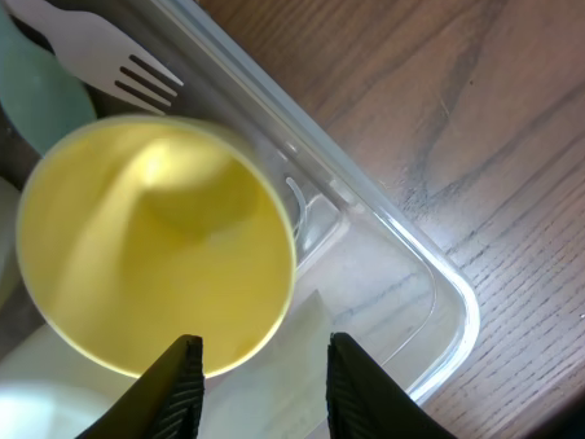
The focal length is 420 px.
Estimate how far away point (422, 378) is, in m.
0.229
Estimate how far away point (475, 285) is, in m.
0.216
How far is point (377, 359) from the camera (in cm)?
22.5
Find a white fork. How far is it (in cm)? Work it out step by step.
Location: (99, 52)
Edge pixels: (62, 64), (95, 15)
Size in the image = √((95 - 62)² + (64 - 15)²) = 59 px
Actual size ≈ 2.5 cm
Distance = focal length × actual size / size in the image = 420 × 2.5 / 59 = 17.8 cm
